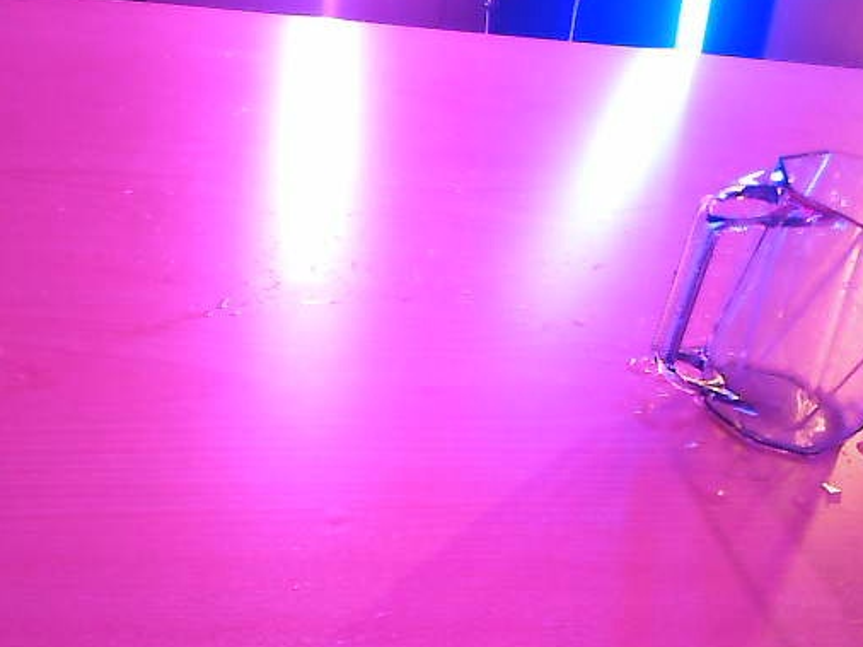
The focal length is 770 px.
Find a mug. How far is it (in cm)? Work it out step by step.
Location: (792, 309)
Edge pixels: (775, 163), (775, 448)
Size in pixels = 448 - 163 = 285 px
Real size: about 11.6 cm
Distance from the camera = focal length * real size / size in pixels = 770 * 11.6 / 285 = 31.3 cm
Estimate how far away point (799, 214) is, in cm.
27.5
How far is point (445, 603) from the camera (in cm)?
25.1
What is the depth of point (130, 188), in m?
0.46
